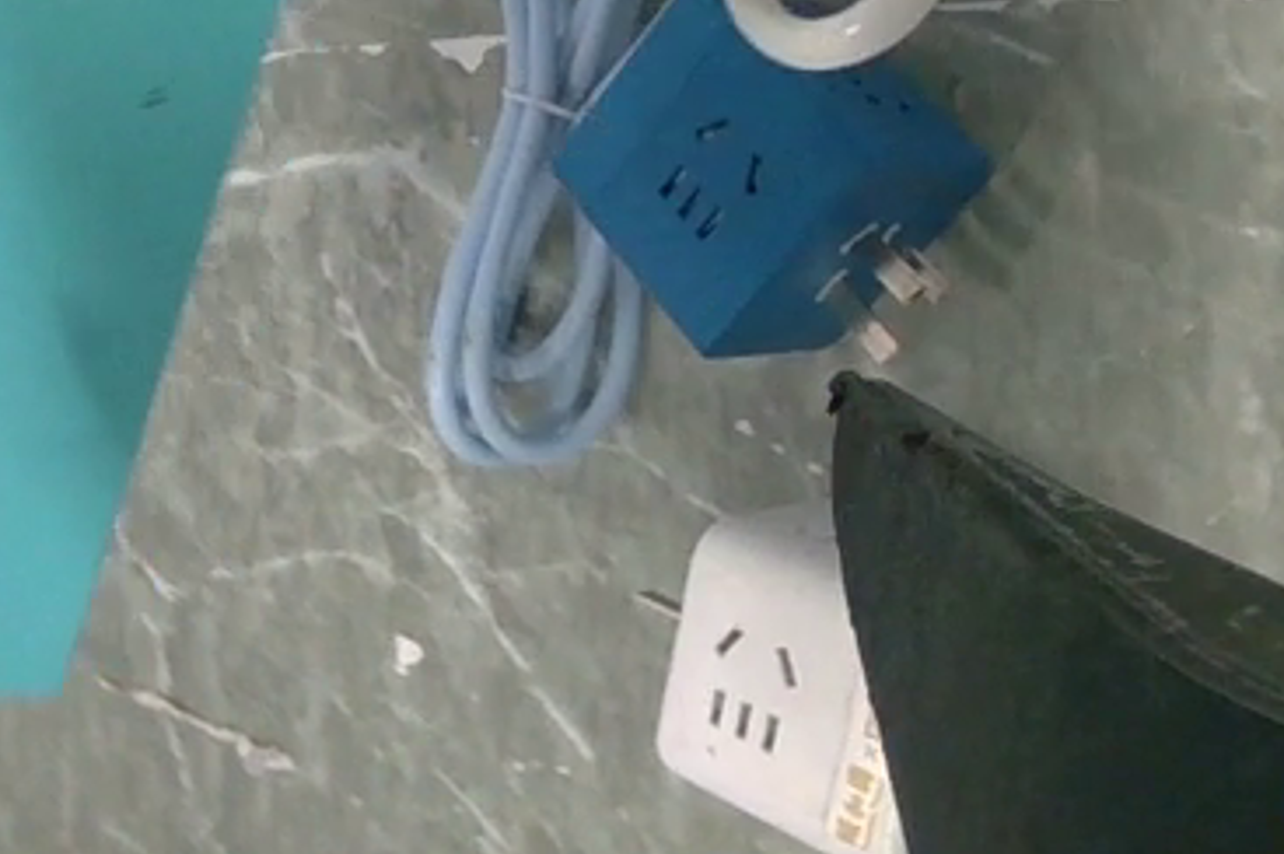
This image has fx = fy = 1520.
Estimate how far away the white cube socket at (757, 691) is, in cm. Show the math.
Physical size ≈ 6.2 cm
Opposite edges: (720, 522), (789, 833)
Size in pixels = sqrt((789 - 720)^2 + (833 - 522)^2) = 319 px
Depth = focal length * physical size / size in pixels = 1520 * 6.2 / 319 = 29.5 cm
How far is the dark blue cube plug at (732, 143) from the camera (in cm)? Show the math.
Physical size ≈ 7.2 cm
Opposite edges: (627, 50), (881, 276)
Size in pixels = sqrt((881 - 627)^2 + (276 - 50)^2) = 340 px
Depth = focal length * physical size / size in pixels = 1520 * 7.2 / 340 = 32.2 cm
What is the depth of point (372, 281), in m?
0.461
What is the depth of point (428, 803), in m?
0.441
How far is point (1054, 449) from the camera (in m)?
0.324
